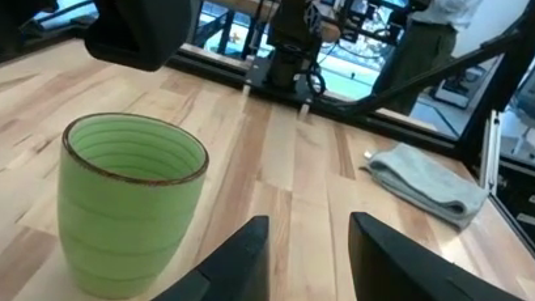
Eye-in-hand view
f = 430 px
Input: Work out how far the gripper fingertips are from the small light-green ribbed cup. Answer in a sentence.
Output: It measures 0.157 meters.
